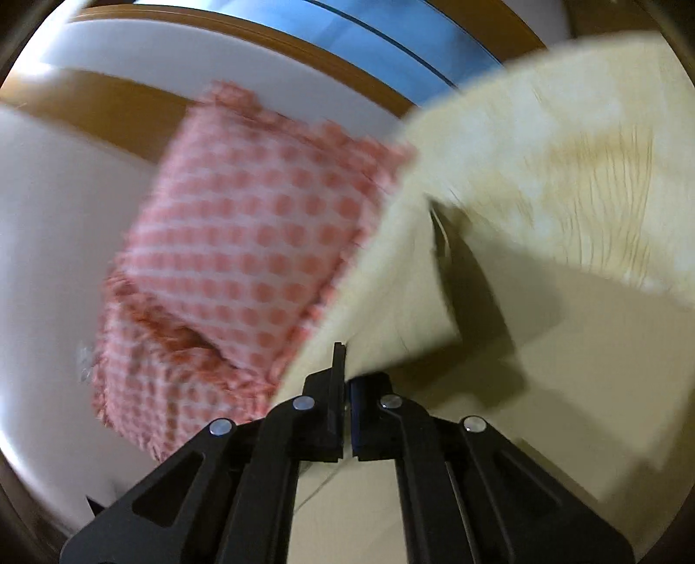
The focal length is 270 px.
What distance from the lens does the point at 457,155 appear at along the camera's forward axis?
17.8 centimetres

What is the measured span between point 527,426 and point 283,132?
35.9 centimetres

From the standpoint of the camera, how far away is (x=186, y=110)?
342mm

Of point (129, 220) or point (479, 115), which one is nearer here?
point (479, 115)

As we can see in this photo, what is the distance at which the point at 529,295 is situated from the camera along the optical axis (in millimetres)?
95

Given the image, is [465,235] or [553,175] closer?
[553,175]

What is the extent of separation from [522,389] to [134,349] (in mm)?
569

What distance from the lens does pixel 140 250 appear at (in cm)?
33.7

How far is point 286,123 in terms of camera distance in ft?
1.004

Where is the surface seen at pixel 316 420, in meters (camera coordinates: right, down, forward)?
(-0.009, 0.043, 0.075)

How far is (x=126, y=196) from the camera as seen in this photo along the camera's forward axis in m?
0.355

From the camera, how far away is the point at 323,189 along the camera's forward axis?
27.2cm

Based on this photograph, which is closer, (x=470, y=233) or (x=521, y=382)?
(x=521, y=382)

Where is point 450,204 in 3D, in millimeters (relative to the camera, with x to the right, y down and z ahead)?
(69, -52, 164)

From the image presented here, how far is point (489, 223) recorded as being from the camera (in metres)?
0.129

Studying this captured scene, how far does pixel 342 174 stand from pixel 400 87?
690 mm

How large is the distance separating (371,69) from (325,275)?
31.15 inches
